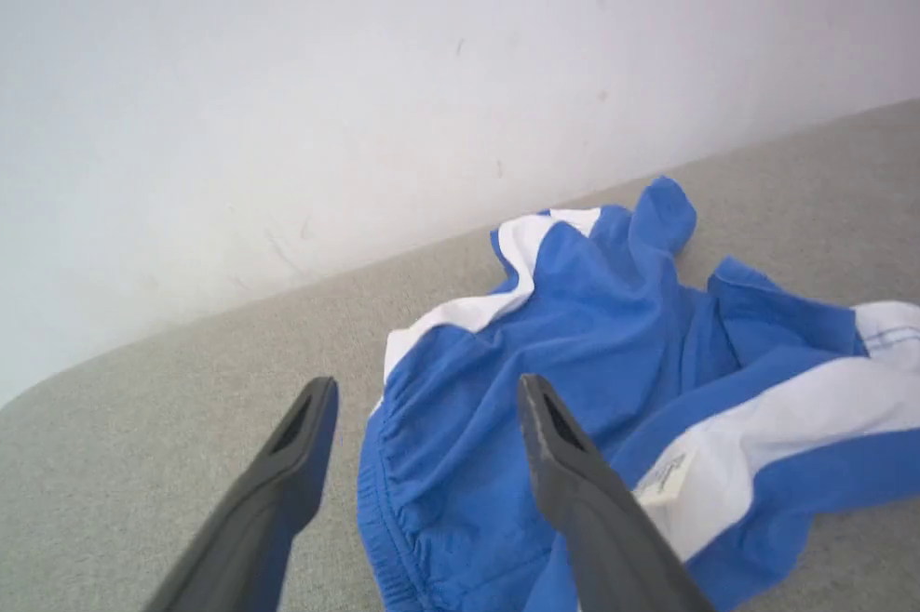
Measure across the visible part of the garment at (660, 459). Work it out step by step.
True size ~ 23.9 cm
Endpoints: (526, 216), (739, 602)
Size in the image = sqrt((739 - 526)**2 + (602 - 216)**2) = 441 px
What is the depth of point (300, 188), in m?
0.488
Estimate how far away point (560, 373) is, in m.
0.224
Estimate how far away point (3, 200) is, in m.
0.421
